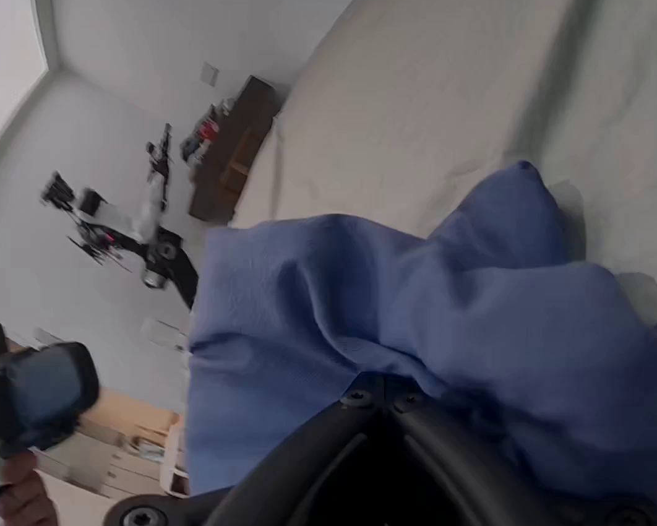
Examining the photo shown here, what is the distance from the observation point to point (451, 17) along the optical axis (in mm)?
211

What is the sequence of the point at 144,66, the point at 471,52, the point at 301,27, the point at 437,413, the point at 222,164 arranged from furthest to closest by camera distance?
the point at 144,66
the point at 222,164
the point at 301,27
the point at 471,52
the point at 437,413

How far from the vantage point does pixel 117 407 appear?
3083 mm

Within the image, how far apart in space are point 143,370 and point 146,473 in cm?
171.9

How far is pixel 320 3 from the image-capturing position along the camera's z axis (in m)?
1.263

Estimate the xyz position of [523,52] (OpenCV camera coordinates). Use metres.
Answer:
(0.086, -0.096, 0.122)

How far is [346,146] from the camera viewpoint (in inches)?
12.09

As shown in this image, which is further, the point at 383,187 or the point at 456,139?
the point at 383,187

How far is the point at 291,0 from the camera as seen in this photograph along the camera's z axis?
1281 mm

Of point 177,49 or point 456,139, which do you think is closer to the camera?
point 456,139

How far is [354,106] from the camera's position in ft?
1.119

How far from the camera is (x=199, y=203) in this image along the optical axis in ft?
7.344

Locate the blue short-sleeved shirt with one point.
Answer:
[434,320]

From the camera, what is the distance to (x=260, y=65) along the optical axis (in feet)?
5.658

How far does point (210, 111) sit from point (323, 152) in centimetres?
187.8

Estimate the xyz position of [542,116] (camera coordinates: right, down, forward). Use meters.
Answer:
(0.083, -0.057, 0.112)

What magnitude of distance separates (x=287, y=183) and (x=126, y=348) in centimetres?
234.5

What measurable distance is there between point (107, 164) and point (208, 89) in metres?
0.988
